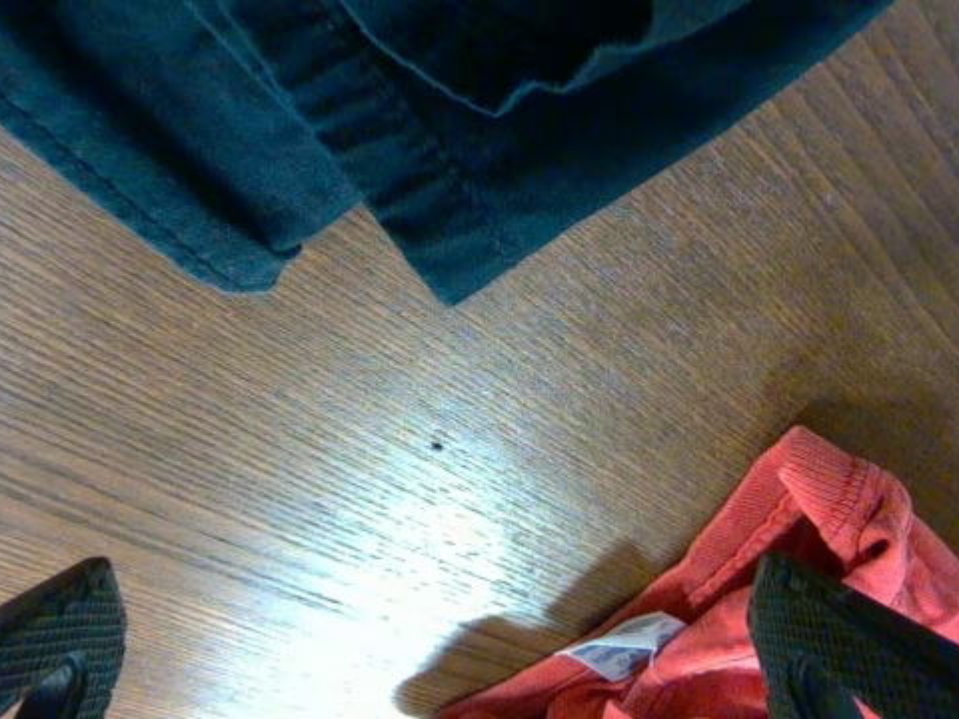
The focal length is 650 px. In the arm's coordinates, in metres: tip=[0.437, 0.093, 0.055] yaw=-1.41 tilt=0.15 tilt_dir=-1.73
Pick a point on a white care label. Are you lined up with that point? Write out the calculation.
White care label: pixel (614, 652)
Where the gripper would land: (397, 374)
Gap right in the picture ≈ 0.064 m
Gap up in the picture ≈ -0.099 m
Picture right, in the arm's axes = (cos(yaw), sin(yaw)) = (cos(-1.41), sin(-1.41)) = (0.160, -0.987)
Picture up, in the arm's axes = (-sin(yaw), cos(yaw)) = (0.987, 0.160)
Move = gap right × picture right + gap up × picture up = 0.064 × (0.160, -0.987) + (-0.099) × (0.987, 0.160) = (-0.087, -0.079) m
Target = tip + move = (0.437, 0.093) + (-0.087, -0.079) = (0.350, 0.014) m
Distance to move = √((-0.087)² + (-0.079)²) = 0.118 m
Lined up (within 0.02 m)? 0.118 ≥ 0.02, so no
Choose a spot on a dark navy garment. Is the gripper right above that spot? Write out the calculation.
Dark navy garment: pixel (236, 116)
Where the gripper would land: (397, 374)
Gap right in the picture ≈ -0.023 m
Gap up in the picture ≈ 0.062 m
Picture right, in the arm's axes = (cos(yaw), sin(yaw)) = (cos(-1.41), sin(-1.41)) = (0.160, -0.987)
Picture up, in the arm's axes = (-sin(yaw), cos(yaw)) = (0.987, 0.160)
Move = gap right × picture right + gap up × picture up = -0.023 × (0.160, -0.987) + 0.062 × (0.987, 0.160) = (0.058, 0.033) m
Target = tip + move = (0.437, 0.093) + (0.058, 0.033) = (0.495, 0.126) m
Distance to move = √(0.058² + 0.033²) = 0.067 m
Lined up (within 0.02 m)? 0.067 ≥ 0.02, so no
